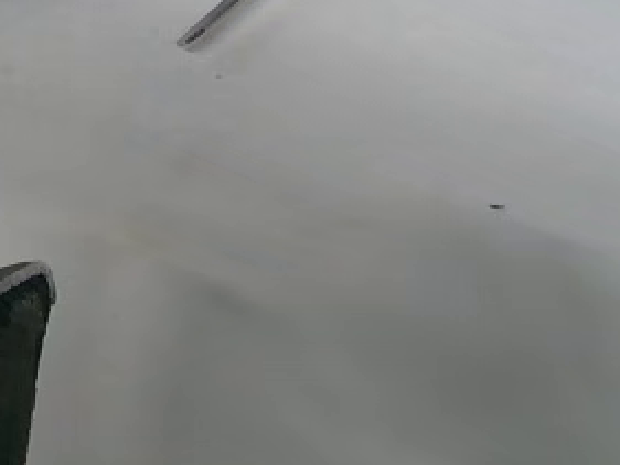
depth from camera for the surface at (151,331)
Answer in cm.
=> approximately 13.2 centimeters
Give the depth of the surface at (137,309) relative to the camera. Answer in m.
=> approximately 0.134 meters
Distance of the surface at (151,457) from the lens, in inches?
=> approximately 4.7 inches
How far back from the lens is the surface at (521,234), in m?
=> approximately 0.144 meters
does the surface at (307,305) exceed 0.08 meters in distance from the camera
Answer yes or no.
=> yes
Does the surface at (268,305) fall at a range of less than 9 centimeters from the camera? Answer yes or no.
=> no
